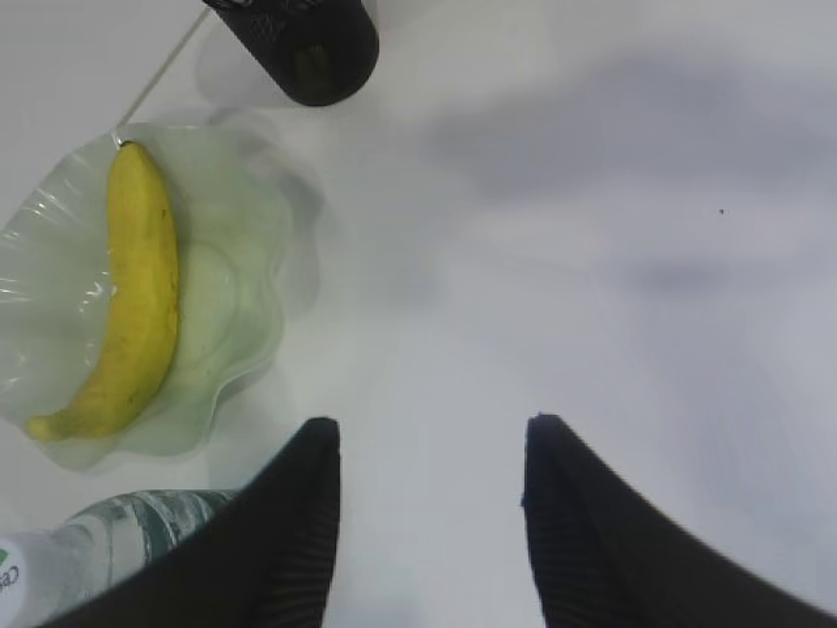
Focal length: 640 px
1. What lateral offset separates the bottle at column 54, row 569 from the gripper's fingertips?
5.1 inches left to line up with the bottle at column 54, row 569.
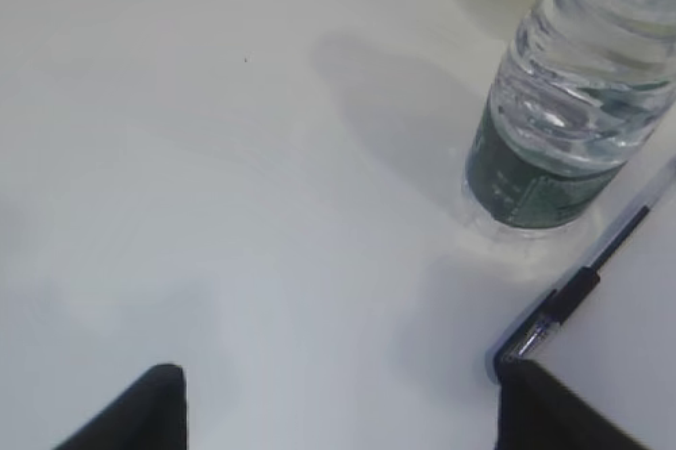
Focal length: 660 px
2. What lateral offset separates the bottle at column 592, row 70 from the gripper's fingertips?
3.0 inches right to line up with the bottle at column 592, row 70.
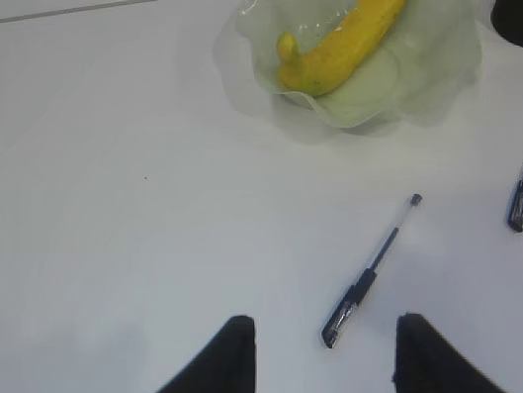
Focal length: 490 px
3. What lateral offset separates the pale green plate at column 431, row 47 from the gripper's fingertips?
4.2 inches right to line up with the pale green plate at column 431, row 47.
